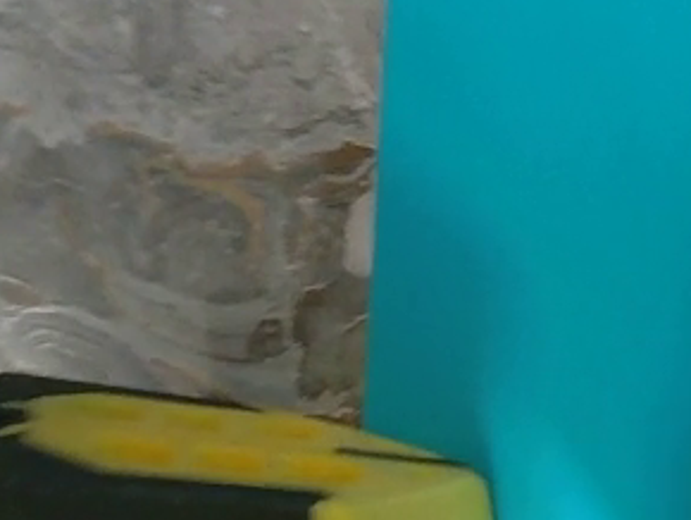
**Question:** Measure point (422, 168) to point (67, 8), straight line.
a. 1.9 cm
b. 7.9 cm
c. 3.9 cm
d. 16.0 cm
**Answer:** b

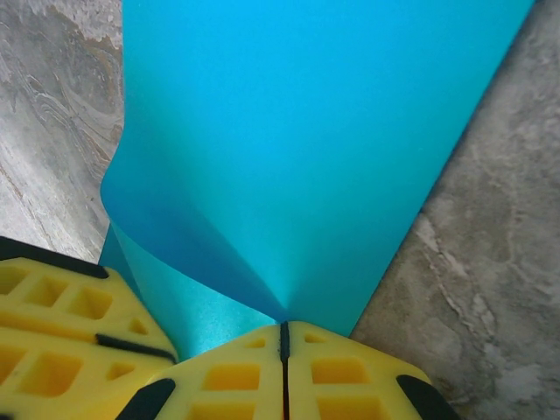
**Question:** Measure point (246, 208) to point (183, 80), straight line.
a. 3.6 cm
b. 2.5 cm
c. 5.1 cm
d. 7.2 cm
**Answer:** a

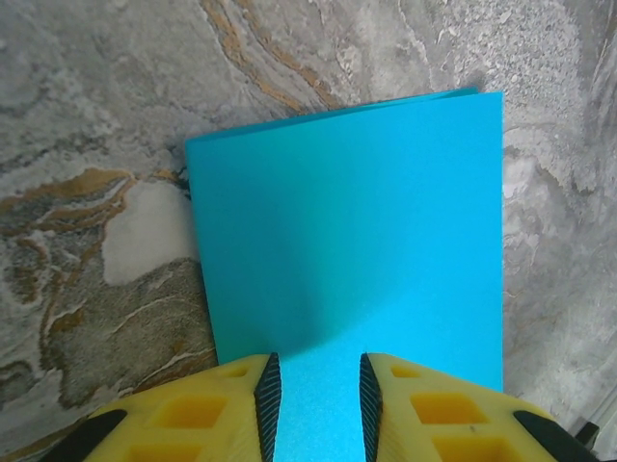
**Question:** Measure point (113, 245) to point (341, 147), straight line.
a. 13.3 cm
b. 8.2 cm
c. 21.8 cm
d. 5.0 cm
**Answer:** d

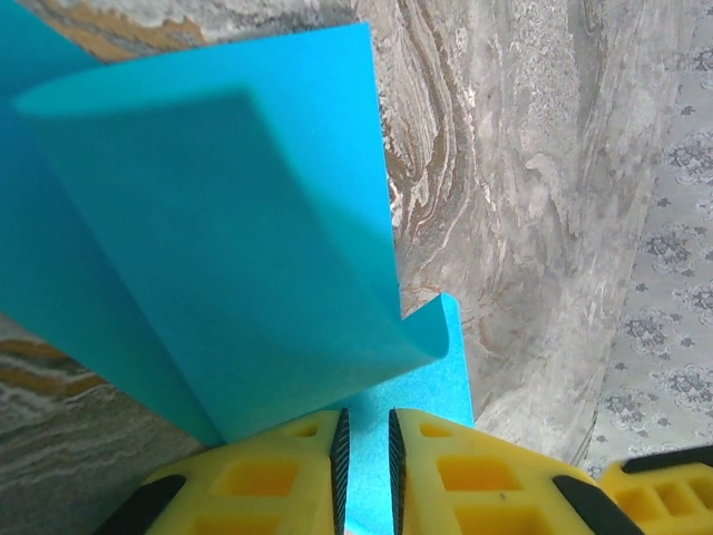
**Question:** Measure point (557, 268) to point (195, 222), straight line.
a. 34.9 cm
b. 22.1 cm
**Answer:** b

